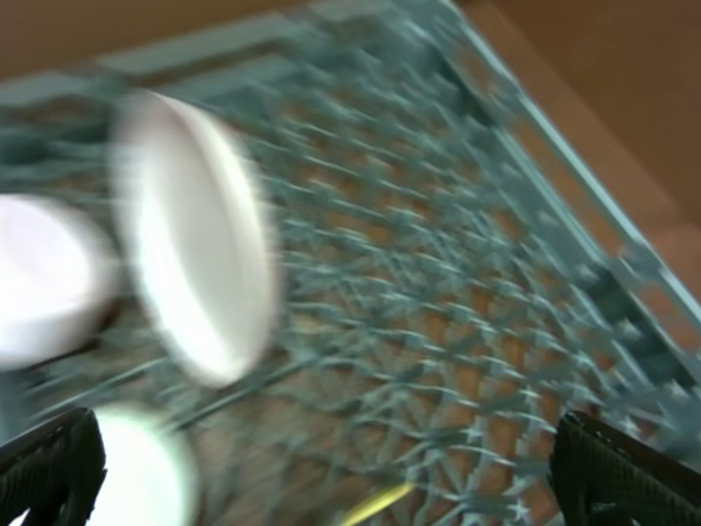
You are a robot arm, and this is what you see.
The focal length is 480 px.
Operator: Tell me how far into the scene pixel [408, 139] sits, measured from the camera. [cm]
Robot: 50.3 cm
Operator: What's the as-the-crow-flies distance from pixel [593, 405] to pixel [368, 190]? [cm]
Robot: 27.8 cm
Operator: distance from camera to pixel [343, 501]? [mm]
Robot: 365 mm
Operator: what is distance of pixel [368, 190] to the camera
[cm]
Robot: 47.5 cm
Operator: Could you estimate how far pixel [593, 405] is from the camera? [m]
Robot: 0.417 m
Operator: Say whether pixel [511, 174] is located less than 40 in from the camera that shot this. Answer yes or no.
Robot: Yes
